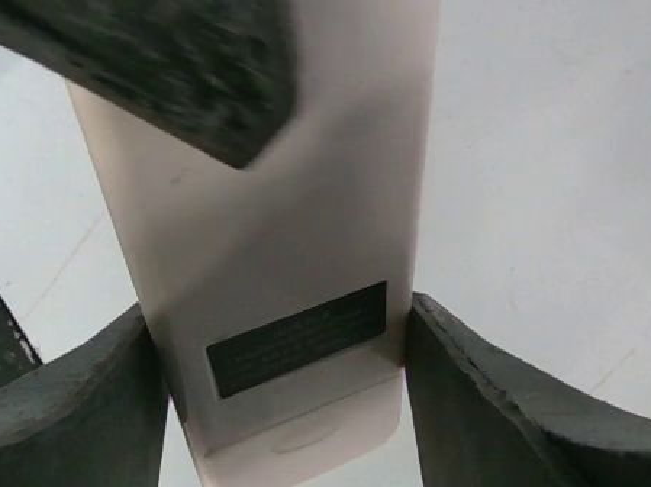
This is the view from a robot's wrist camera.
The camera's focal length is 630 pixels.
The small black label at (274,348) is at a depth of 11.9 centimeters.
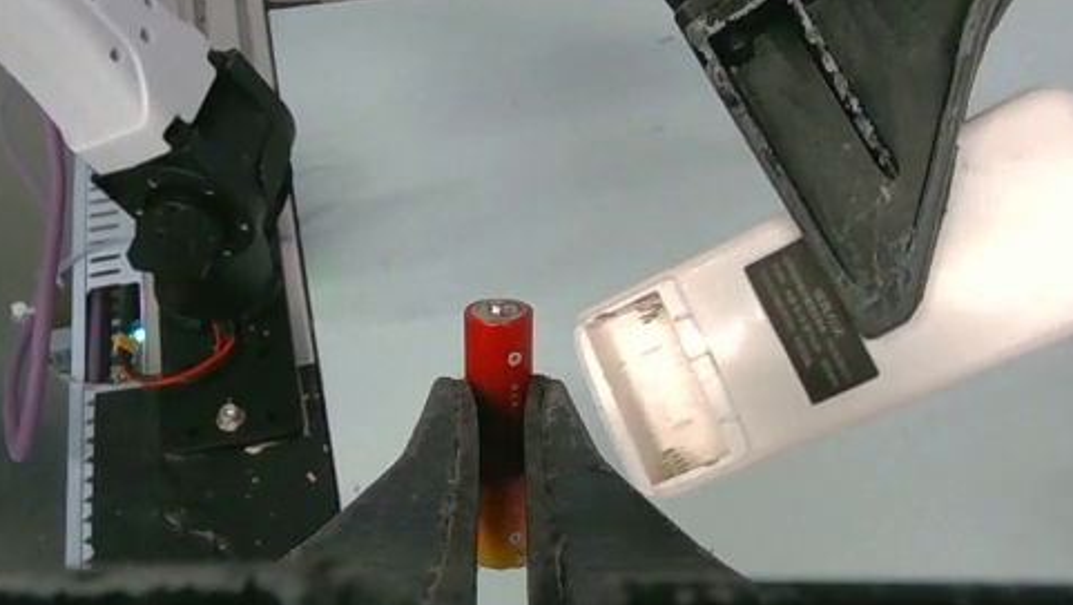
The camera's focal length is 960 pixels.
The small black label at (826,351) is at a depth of 22.5 centimeters.
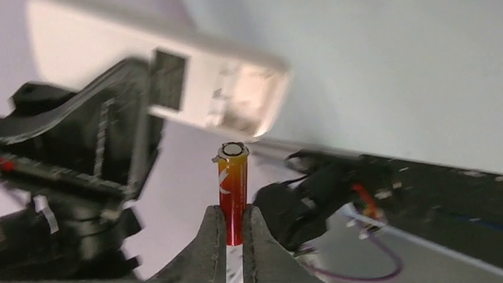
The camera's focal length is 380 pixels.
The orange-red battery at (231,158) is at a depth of 11.9 centimeters.
